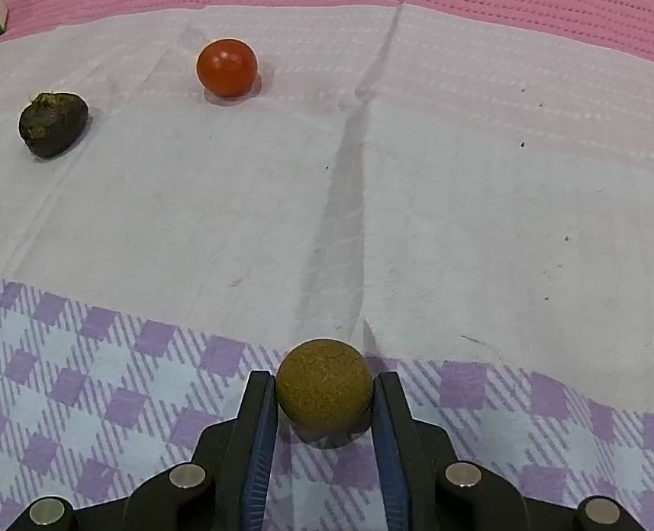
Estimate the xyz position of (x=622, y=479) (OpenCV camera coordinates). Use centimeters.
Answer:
(8.9, 6.4, 11.0)

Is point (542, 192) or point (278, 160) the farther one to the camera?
point (278, 160)

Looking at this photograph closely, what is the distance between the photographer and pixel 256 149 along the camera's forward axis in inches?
7.97

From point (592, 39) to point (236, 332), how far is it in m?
0.293

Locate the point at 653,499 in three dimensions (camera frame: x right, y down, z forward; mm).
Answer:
(100, 71, 104)

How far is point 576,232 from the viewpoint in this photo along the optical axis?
0.164 m

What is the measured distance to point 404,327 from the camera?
135 millimetres

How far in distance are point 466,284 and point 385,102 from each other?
0.348ft

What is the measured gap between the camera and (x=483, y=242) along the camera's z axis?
161 millimetres

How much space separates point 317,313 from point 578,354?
87mm

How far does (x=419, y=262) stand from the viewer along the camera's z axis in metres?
0.152

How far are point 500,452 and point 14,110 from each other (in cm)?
33.2

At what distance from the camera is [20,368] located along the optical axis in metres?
0.145

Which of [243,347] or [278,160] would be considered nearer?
[243,347]

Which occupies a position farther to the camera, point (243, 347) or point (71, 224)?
point (71, 224)

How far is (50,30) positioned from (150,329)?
0.353m

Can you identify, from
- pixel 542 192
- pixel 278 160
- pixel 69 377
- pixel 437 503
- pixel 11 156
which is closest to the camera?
pixel 437 503

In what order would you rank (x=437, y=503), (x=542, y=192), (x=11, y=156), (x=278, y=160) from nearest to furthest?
(x=437, y=503)
(x=542, y=192)
(x=278, y=160)
(x=11, y=156)

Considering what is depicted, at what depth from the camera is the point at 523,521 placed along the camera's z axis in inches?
2.48

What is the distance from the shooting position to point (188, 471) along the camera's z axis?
0.078 meters

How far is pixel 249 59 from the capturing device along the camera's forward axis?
21.5 cm

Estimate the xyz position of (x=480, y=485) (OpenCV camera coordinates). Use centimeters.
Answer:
(2.7, 3.9, 7.4)

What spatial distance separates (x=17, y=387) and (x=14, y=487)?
1.50 inches
